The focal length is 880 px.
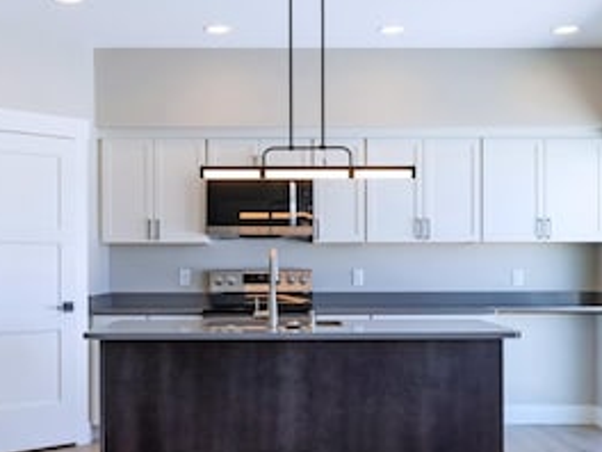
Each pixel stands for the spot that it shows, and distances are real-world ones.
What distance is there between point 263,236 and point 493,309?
5.75ft

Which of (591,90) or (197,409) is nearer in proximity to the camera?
(197,409)

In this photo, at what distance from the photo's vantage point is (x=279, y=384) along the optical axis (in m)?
4.19

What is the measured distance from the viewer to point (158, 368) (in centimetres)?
418

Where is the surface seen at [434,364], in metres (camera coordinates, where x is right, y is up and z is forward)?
(0.64, -0.66, 4.19)

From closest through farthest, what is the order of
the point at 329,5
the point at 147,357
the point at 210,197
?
the point at 147,357, the point at 329,5, the point at 210,197

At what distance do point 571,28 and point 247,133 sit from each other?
2.27 meters

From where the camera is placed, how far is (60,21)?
5501 millimetres

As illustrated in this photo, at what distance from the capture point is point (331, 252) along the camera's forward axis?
6542 mm

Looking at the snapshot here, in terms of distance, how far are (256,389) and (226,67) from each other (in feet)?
9.14

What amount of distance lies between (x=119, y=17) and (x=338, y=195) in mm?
1920

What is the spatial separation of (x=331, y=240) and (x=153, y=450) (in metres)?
2.48

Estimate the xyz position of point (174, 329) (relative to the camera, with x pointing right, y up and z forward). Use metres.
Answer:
(-0.59, -0.49, 4.12)

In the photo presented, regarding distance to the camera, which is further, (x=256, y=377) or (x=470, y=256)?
(x=470, y=256)

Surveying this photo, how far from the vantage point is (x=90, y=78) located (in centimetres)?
607

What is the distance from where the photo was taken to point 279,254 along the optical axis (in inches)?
255

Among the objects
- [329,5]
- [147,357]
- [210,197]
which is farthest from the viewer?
[210,197]

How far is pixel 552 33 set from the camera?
5761 mm

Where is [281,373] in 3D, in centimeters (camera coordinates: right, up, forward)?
(-9, -71, 419)

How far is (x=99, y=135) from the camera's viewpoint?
6.26 metres

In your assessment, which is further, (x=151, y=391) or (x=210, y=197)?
(x=210, y=197)

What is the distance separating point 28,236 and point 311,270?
6.71ft

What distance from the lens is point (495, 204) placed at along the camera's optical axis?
20.6ft
